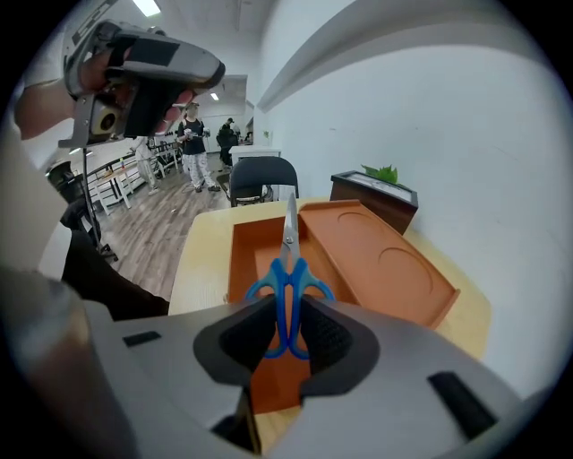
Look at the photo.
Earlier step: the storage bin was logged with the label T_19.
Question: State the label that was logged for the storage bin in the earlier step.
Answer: The storage bin was logged with the label T_19.

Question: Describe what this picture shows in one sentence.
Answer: A gripper holds a pair of blue-handled scissors over an open orange-brown box on a light wooden table, with a chair and people in the room behind.

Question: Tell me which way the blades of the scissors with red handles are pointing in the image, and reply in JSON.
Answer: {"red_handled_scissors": false, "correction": "the scissors have blue handles", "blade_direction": "up"}

Question: Estimate the true distance between the green plant at <384, 174> and the spot at pixel <310, 165>.
Answer: Approximately 26.2 inches.

